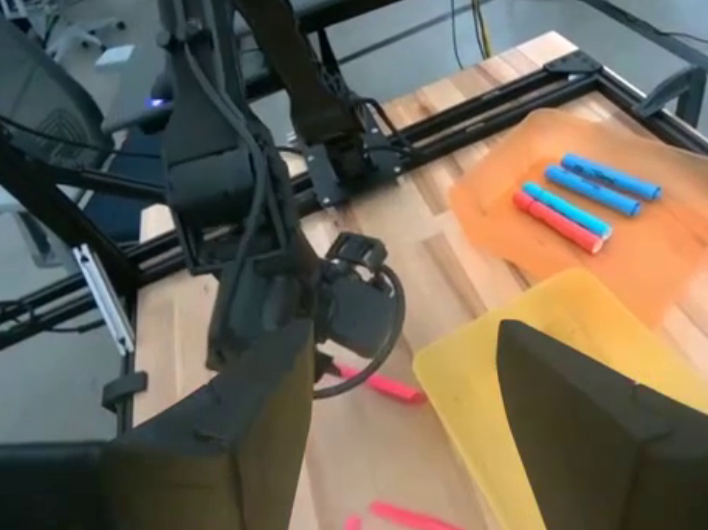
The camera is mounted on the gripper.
Please find the distance between the pink marker at (386, 385) and the gripper's fingertips.
The gap is 0.422m.

hmm, the yellow tray at (569, 307)... left of my hand or right?
The yellow tray at (569, 307)? right.

How far does the arm still need to advance before the fingertips are even with the yellow tray at (569, 307)?
The yellow tray at (569, 307) is 0.349m ahead.

